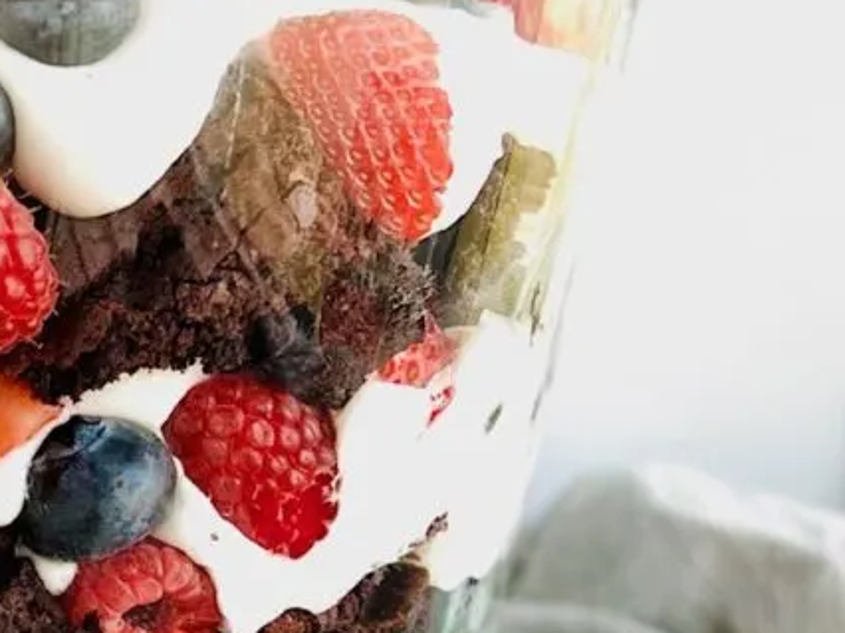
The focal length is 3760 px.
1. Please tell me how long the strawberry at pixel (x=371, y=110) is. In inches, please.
roughly 1.0 inches
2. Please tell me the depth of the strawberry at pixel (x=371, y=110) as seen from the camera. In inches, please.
roughly 16.3 inches
